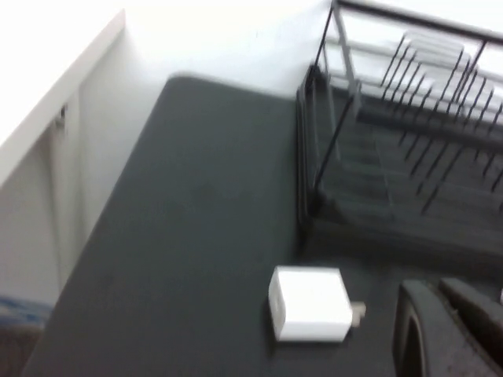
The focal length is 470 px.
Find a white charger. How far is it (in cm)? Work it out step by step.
Pixel: (308, 305)
Edge pixels: (316, 341), (317, 267)
Span in pixels = sqrt((317 - 316)**2 + (341 - 267)**2) = 74 px
True span ~ 5.7 cm
Distance from the camera = focal length * true span / span in pixels = 470 * 5.7 / 74 = 36.2 cm
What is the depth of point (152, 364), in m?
0.324
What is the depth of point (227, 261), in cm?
41.3
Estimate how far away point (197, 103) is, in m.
0.619
